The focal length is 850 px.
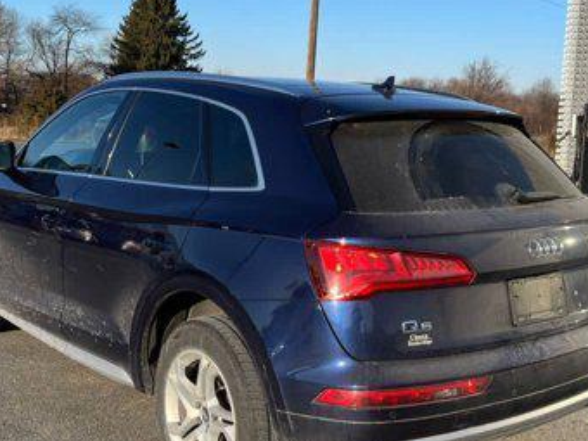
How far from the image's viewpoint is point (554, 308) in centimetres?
326

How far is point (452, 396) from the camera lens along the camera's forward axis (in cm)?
289

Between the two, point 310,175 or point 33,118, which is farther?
point 33,118

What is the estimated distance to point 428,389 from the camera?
2.84 meters

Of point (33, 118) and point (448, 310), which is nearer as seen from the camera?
point (448, 310)

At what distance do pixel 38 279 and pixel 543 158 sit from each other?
254 cm

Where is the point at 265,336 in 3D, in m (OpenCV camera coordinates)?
(-0.10, 0.40, 2.94)

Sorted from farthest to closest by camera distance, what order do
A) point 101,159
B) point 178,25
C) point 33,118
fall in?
point 178,25, point 33,118, point 101,159

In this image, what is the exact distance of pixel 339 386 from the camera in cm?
278

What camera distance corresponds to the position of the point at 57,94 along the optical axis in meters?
61.9

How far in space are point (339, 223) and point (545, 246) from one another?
0.88 m

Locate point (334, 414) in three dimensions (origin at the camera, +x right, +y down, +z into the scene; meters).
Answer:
(0.13, 0.64, 2.81)

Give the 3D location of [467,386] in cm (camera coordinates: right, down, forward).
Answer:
(60, 57, 292)

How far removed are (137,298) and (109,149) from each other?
2.94 feet

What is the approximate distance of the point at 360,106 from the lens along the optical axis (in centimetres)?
335

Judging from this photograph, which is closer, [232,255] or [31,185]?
[232,255]

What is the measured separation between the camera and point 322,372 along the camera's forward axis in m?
2.81

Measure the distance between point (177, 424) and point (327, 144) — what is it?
127 centimetres

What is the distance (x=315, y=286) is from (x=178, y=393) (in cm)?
90

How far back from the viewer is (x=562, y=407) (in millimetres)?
3270

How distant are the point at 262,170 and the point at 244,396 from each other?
841mm

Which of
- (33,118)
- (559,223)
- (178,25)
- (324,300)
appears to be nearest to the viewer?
(324,300)

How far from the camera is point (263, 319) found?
2955 millimetres
